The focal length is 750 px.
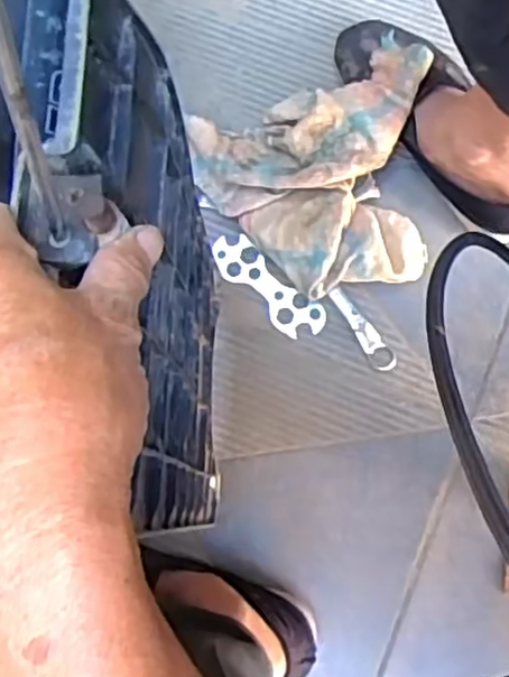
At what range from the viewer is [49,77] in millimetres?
468

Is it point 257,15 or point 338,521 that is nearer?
point 338,521

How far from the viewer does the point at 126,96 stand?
32.3cm

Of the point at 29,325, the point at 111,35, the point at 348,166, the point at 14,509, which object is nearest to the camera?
the point at 14,509

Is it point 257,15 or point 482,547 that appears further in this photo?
point 257,15

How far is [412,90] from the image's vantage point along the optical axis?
63.8 cm

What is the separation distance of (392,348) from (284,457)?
0.461ft

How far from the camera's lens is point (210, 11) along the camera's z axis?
763 mm

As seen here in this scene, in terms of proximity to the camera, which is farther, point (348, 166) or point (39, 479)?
point (348, 166)

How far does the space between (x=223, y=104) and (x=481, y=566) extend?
1.614ft

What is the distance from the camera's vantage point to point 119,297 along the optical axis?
250 mm

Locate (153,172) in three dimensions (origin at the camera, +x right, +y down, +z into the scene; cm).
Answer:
(-4.9, -8.1, 36.4)

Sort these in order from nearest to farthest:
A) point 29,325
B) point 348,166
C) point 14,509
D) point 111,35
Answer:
point 14,509 → point 29,325 → point 111,35 → point 348,166

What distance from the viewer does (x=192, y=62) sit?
2.485 feet

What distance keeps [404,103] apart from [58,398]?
0.517m

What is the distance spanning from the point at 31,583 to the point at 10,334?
67 millimetres

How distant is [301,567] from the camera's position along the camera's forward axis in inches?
26.32

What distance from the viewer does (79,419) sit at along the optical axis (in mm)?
204

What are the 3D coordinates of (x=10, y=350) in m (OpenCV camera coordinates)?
(-0.067, 0.003, 0.209)

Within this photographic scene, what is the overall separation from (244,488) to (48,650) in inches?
19.97

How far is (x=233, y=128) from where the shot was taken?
2.409 feet

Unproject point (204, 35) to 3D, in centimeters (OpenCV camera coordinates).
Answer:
(-5.2, -31.2, 76.1)

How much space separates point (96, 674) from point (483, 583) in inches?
21.55
